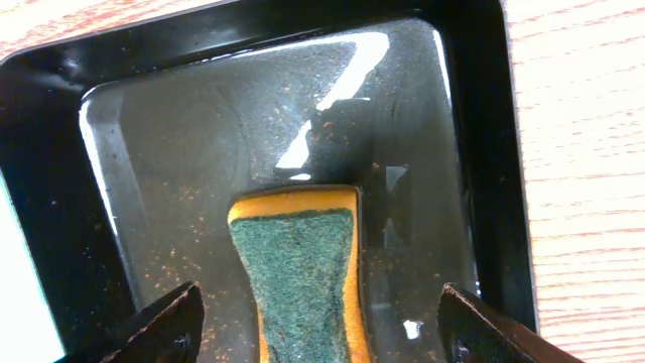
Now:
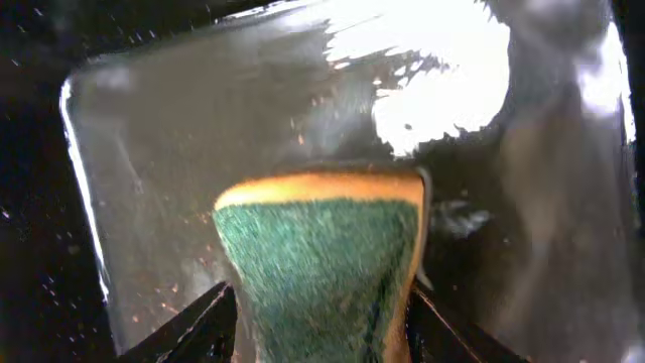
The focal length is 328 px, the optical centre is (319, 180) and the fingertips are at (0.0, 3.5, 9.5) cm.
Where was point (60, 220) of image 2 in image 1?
[88, 206]
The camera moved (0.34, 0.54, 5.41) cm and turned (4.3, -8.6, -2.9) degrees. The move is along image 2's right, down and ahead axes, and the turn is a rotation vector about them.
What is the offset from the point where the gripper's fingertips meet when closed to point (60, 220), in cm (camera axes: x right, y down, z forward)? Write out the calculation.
In image 1: (88, 206)
Lens distortion: small
Corrected for the turn = (88, 206) rotated by (-4.3, 8.6, 2.9) degrees = (152, 218)
Parallax in x = 152 − 60 = 92 px
Pixels from centre = 152 − 319 = -167 px
Depth = (focal length × move right − pixels from centre × move ahead) ÷ parallax = (328 × 0.34 − (-167) × 5.41) ÷ 92 = (111.52 − (-903.47)) ÷ 92 = 1014.99 ÷ 92 = 11.0 cm
Right of the camera = (x − centre x) × depth ÷ focal length = (60 − 319) × 11.0 ÷ 328 = -8.7 cm
Down from the camera = (y − centre y) × depth ÷ focal length = (220 − 180) × 11.0 ÷ 328 = 1.3 cm
From the fingertips = (right, down, depth) − fingertips = (-8.7, 1.3, 11.0) − (0.0, 3.5, 9.5) = (-8.7, -2.2, 1.5) cm
Between the fingers? no
